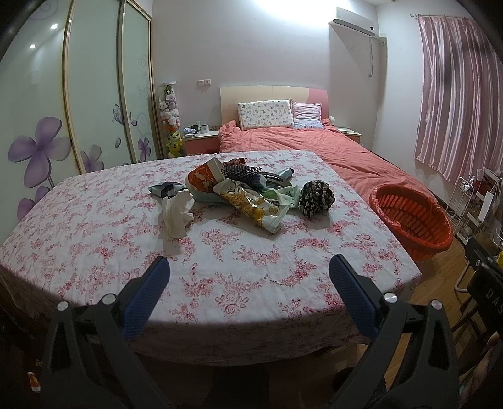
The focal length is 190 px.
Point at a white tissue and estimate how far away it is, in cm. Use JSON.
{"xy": [177, 216], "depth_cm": 30.2}
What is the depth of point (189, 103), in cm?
213.2
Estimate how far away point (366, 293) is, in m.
0.07
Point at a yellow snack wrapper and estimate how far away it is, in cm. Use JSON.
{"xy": [268, 215], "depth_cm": 32.6}
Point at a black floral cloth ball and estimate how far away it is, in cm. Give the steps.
Location: (317, 196)
Edges: (308, 182), (320, 211)
Apparent size = √((320 - 308)² + (211 - 182)²) = 31 px
Physical size ≈ 6.0 cm
Distance from the camera = focal length · physical size / apparent size = 190 · 6.0 / 31 = 36.8 cm
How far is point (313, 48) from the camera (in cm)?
190.2
